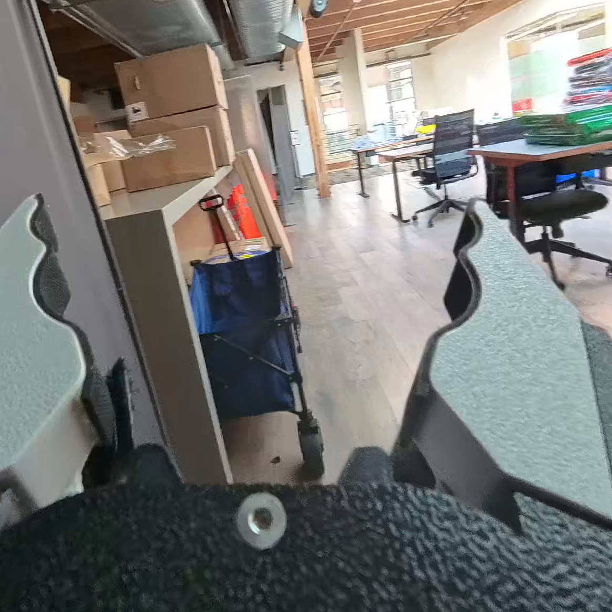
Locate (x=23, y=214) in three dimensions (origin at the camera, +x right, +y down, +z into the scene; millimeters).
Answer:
(-76, -25, 103)

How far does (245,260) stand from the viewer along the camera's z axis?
246.5 cm

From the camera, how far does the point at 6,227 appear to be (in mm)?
97

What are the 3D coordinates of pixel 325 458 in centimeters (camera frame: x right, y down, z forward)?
(5.7, 56.0, 179.7)

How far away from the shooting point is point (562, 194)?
9.537 feet

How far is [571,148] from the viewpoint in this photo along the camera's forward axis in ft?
7.263

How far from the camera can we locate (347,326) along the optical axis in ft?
9.060

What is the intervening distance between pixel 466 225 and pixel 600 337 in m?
0.043

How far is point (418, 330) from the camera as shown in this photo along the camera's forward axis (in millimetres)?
2591

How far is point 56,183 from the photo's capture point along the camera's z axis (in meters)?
0.837

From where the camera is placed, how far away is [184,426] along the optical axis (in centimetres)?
144.4

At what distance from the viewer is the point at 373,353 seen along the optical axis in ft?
7.983

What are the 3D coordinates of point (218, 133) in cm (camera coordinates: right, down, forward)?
(-62.0, -122.5, 274.8)
